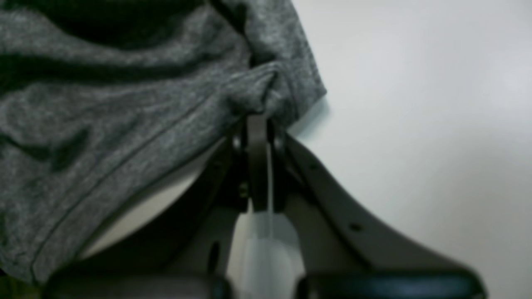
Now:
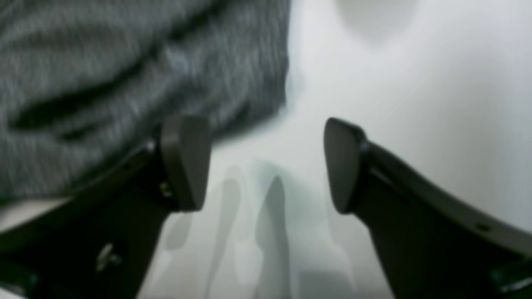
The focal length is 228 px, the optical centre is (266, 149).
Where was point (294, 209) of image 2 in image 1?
out of view
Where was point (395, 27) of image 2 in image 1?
out of view
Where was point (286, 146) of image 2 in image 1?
out of view
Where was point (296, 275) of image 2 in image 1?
out of view
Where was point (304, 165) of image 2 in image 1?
out of view
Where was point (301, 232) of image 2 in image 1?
out of view
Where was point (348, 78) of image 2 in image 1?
out of view
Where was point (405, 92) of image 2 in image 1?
out of view
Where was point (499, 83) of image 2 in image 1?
out of view
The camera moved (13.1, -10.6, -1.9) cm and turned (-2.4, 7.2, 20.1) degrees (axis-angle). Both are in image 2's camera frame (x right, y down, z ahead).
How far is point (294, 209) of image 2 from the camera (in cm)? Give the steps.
In image 1: out of view, so can't triangulate
Estimated depth ≈ 16.2 cm
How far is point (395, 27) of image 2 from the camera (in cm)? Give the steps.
In image 1: out of view, so can't triangulate
Estimated depth ≈ 17.7 cm
